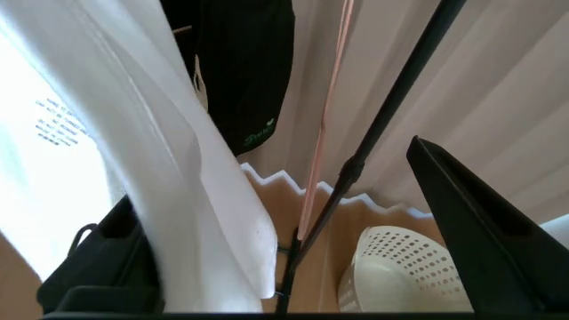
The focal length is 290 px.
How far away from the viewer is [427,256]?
1.01 meters

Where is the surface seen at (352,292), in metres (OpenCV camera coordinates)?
(0.220, 0.402, 0.884)

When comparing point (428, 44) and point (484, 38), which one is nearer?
point (428, 44)

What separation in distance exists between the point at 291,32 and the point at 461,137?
0.68m

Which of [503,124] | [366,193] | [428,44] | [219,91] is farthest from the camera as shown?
[366,193]

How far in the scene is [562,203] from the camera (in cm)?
100.8

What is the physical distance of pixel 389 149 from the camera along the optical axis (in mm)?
1025

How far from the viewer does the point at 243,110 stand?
572 millimetres

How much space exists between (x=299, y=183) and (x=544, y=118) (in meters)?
0.88

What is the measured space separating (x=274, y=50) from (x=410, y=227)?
1116mm

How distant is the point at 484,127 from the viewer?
841 mm

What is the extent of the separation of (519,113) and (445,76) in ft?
0.79

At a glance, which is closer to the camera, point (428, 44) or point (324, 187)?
point (428, 44)

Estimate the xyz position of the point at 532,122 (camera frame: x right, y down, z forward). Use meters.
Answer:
(0.696, -0.107, 0.787)

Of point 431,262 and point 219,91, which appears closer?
point 219,91

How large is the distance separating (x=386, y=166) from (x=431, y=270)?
401 mm

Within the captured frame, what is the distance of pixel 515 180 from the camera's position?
3.214 feet

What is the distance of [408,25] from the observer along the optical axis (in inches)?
27.09

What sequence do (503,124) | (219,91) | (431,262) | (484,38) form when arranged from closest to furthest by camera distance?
1. (219,91)
2. (484,38)
3. (503,124)
4. (431,262)

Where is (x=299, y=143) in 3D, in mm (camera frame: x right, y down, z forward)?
(72, -68, 1130)

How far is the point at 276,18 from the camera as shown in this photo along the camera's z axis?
45.1 cm

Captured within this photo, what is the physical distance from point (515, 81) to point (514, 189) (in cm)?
50.1

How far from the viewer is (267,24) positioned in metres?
0.45
